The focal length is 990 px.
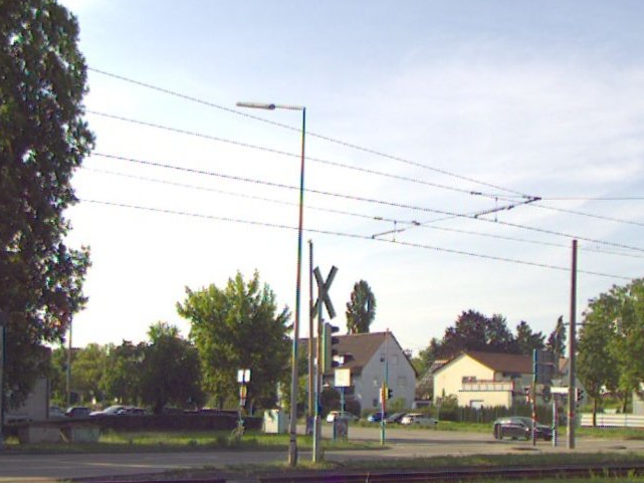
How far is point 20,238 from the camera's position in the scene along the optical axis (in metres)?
37.3

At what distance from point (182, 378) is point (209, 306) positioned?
6840 millimetres

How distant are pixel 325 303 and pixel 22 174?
1919 centimetres

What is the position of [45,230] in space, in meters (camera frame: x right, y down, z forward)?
(-11.48, -0.51, 40.50)

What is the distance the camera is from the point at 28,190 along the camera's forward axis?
124 feet

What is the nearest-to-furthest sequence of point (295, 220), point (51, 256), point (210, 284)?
point (295, 220), point (51, 256), point (210, 284)

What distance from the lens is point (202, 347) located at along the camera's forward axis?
64.5 m

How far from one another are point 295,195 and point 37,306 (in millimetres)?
21806

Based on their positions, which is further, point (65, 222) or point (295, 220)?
point (65, 222)

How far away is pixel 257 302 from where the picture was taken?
64713mm

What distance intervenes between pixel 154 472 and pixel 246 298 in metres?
46.2

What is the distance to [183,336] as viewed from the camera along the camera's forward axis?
62.0 metres

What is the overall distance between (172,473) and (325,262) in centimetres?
684

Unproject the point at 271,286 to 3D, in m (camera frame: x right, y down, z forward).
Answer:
(-3.56, 2.97, 67.90)

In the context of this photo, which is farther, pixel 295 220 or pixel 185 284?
pixel 185 284

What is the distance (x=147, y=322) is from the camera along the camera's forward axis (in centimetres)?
6014

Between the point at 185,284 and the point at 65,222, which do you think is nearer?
the point at 65,222

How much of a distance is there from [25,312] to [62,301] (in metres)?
1.72

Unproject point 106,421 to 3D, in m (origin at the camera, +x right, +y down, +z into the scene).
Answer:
(-10.76, 8.56, 48.12)

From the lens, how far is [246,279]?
217ft

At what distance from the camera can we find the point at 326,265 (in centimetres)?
2444

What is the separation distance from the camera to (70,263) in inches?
1607

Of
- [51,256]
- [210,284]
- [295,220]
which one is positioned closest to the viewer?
[295,220]
